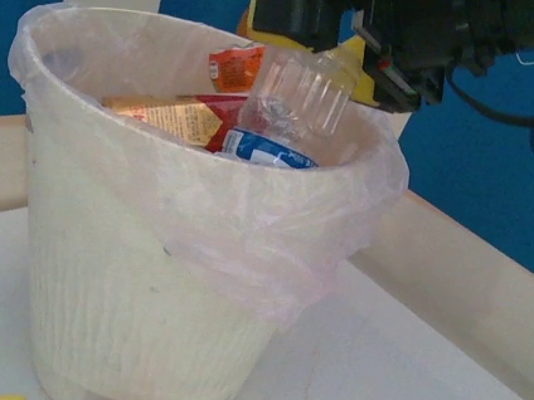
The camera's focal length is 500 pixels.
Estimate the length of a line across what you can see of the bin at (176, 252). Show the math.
Physical span ≈ 26.1 cm
Edges: (30, 225), (399, 196)
Span in the image = √((399 - 30)² + (225 - 196)²) = 370 px
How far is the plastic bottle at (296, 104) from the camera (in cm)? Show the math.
Physical span ≈ 6.6 cm
Edges: (253, 87), (338, 122)
Span in the image = √((338 - 253)² + (122 - 87)²) = 92 px
Depth = focal length · physical span / span in the image = 500 · 6.6 / 92 = 35.9 cm
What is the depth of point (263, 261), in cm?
28.4
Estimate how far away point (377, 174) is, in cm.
31.9
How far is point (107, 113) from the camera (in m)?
0.258
